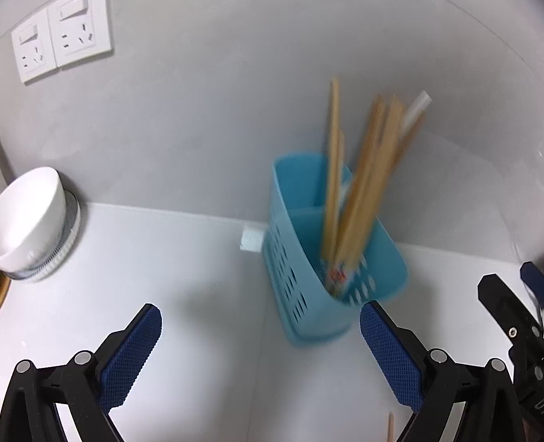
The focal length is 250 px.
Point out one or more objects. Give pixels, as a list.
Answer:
- blue perforated utensil holder (304, 273)

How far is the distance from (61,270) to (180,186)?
247mm

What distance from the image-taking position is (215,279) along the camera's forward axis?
12.51 inches

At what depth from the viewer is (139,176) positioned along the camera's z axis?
0.951 ft

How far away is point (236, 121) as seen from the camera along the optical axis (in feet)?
0.712

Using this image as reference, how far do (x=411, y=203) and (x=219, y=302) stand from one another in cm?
27.3

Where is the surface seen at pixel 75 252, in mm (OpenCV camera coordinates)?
(-316, 45, 306)

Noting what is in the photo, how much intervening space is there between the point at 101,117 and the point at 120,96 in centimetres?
4.3

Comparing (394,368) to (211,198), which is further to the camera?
(211,198)

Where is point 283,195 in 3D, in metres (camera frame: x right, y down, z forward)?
(0.012, -0.028, 0.271)

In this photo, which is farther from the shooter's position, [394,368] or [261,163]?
[261,163]

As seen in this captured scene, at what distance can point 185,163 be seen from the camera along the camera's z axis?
0.874 feet

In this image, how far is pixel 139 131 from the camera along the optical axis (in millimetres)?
229

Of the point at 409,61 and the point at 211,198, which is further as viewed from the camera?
the point at 211,198

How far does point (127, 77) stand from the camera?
0.174m

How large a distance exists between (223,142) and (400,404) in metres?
0.388

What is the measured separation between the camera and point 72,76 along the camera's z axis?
0.160 metres

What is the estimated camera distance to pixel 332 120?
0.664 feet
